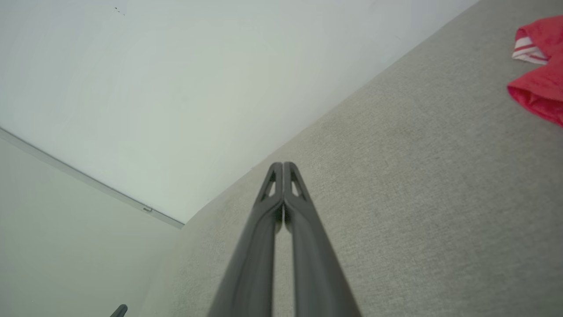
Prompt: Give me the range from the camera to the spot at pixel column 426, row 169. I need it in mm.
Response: 213 mm, roughly.

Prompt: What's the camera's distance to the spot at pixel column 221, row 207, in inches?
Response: Roughly 22.7 in.

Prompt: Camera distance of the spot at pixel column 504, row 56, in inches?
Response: Approximately 8.9 in.

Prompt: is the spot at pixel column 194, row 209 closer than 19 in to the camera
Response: No.

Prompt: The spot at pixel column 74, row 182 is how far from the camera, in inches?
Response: Maybe 35.6 in.

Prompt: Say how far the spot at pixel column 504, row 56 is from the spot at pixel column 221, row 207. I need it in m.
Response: It comes to 0.594 m.

